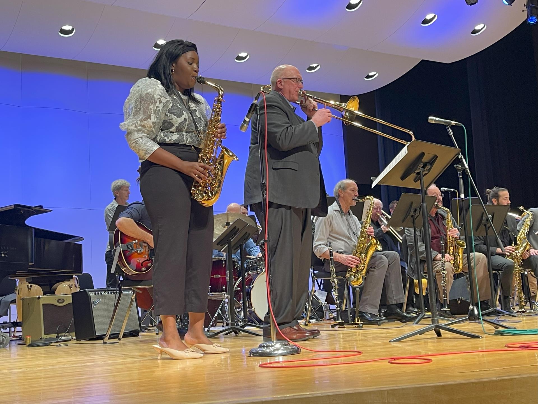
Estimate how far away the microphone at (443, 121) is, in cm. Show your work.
Edge pixels: (427, 120), (463, 125)
Physical size across the line of sight ≈ 22.5 cm
Size in pixels = sqrt((463 - 427)^2 + (125 - 120)^2) = 36 px
Focal length ≈ 550 px
Depth = focal length * physical size / size in pixels = 550 * 22.5 / 36 = 343.8 cm
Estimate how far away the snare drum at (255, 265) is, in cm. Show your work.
Edge pixels: (244, 265), (264, 265)
Physical size across the line of sight ≈ 22.0 cm
Size in pixels = 264 - 244 = 20 px
Depth = focal length * physical size / size in pixels = 550 * 22.0 / 20 = 605.0 cm
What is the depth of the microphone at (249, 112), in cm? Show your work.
Edge pixels: (259, 92), (241, 131)
Physical size across the line of sight ≈ 21.0 cm
Size in pixels = sqrt((259 - 241)^2 + (131 - 92)^2) = 43 px
Depth = focal length * physical size / size in pixels = 550 * 21.0 / 43 = 268.6 cm
